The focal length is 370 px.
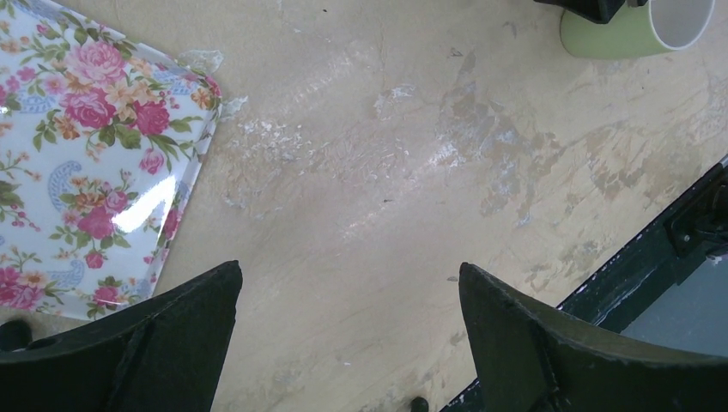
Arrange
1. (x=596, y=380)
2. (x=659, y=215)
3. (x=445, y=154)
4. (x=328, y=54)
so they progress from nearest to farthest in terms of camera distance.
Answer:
(x=596, y=380), (x=328, y=54), (x=445, y=154), (x=659, y=215)

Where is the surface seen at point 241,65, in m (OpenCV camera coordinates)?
(-0.104, -0.116, 0.298)

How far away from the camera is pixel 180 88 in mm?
285

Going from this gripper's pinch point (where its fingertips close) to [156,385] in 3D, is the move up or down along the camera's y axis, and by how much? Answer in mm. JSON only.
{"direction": "down", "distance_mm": 18}

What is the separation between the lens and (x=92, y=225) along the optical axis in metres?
0.283

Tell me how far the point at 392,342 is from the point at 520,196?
0.219 metres

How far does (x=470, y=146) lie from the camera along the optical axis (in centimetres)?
38.5

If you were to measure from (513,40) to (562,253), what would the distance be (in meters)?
0.262

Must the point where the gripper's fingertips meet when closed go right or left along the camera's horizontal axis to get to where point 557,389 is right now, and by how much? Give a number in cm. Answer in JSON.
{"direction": "right", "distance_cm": 4.5}

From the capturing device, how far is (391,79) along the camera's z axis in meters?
0.342

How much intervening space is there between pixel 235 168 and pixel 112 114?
0.095 m

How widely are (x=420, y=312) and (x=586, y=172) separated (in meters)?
0.266

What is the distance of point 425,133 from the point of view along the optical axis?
1.196 feet

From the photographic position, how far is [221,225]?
0.318m

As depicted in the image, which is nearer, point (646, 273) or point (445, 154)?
point (445, 154)

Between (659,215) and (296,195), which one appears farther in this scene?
(659,215)

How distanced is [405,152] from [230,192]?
0.166 meters

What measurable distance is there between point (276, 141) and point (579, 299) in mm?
436

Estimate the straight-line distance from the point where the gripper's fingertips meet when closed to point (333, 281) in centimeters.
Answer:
22.3

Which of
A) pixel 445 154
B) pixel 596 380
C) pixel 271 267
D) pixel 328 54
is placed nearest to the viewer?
pixel 596 380

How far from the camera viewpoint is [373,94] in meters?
0.339

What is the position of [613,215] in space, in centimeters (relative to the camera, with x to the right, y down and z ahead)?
(31.9, 0.8, 47.9)

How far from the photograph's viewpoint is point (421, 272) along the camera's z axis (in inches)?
15.62

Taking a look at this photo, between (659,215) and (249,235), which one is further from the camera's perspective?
(659,215)

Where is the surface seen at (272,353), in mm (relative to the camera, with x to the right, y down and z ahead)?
(-95, 141, 359)

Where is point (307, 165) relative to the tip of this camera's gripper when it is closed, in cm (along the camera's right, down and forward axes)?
(-4.8, -6.4, 18.4)

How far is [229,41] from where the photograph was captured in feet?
0.957
